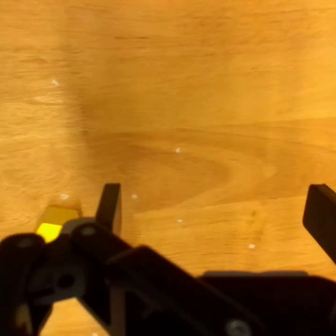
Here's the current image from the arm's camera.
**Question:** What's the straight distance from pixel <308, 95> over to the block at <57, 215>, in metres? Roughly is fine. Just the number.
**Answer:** 0.25

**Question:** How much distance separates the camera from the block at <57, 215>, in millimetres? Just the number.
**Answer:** 291

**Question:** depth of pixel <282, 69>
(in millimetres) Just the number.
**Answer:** 317

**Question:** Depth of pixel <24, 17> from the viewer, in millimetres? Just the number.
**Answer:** 265

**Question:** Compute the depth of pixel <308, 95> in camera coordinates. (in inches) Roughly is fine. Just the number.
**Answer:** 13

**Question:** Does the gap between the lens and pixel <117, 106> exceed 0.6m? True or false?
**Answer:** false

